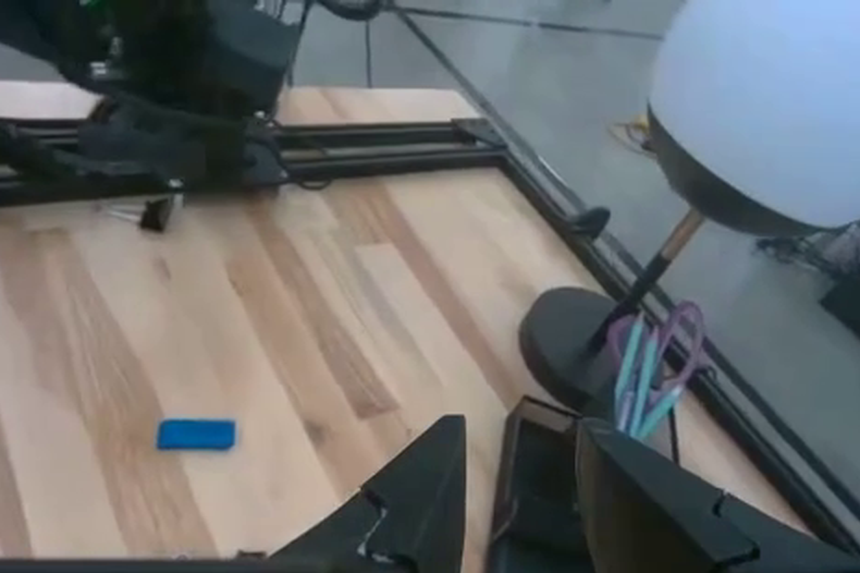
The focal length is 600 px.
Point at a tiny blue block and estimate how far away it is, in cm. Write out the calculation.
Location: (187, 433)
Endpoints: (158, 435), (233, 435)
Apparent size = 233 - 158 = 75 px
Real size ≈ 4.9 cm
Depth = focal length × real size / apparent size = 600 × 4.9 / 75 = 39.2 cm
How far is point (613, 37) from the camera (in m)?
4.258
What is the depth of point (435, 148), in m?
0.757
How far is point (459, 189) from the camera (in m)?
0.741
